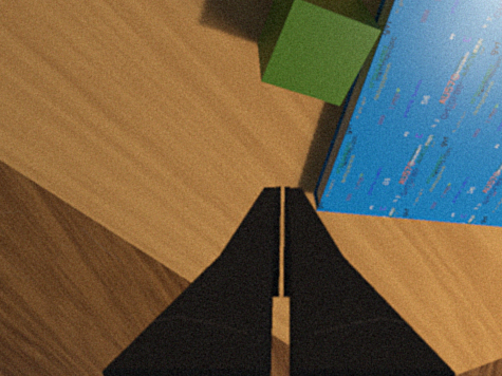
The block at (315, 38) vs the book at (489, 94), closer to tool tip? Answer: closer: the block
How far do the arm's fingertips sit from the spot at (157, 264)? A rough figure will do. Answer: Close to 0.24 m.
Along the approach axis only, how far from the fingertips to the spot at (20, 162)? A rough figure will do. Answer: The spot at (20, 162) is 0.11 m ahead.
